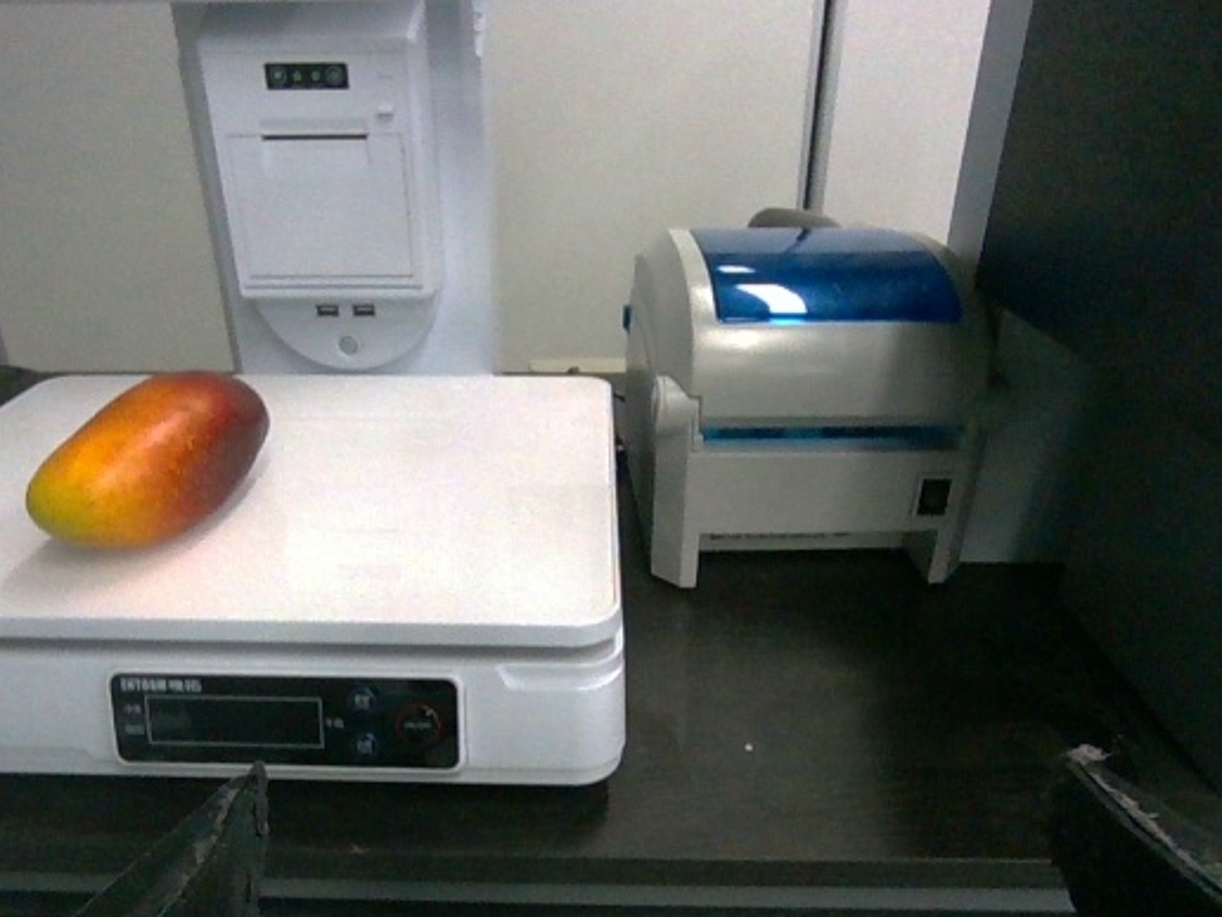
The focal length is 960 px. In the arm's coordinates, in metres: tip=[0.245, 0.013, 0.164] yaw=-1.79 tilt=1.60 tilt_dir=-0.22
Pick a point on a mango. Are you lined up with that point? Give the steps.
Mango: pixel (150, 460)
Going straight down, the gripper lands: below the picture
Error right in the picture ≈ -0.174 m
Error up in the picture ≈ 0.269 m
Picture right, in the arm's axes = (cos(yaw), sin(yaw)) = (cos(-1.79), sin(-1.79)) = (-0.217, -0.976)
Picture up, in the arm's axes = (-sin(yaw), cos(yaw)) = (0.976, -0.217)
Move = error right * picture right + error up * picture up = -0.174 * (-0.217, -0.976) + 0.269 * (0.976, -0.217) = (0.300, 0.111) m
New position = tip + move = (0.245, 0.013) + (0.300, 0.111) = (0.545, 0.124) m
Length of the move = sqrt(0.300^2 + 0.111^2) = 0.320 m
Lined up (within 0.02 m)? 0.320 >= 0.02, so no
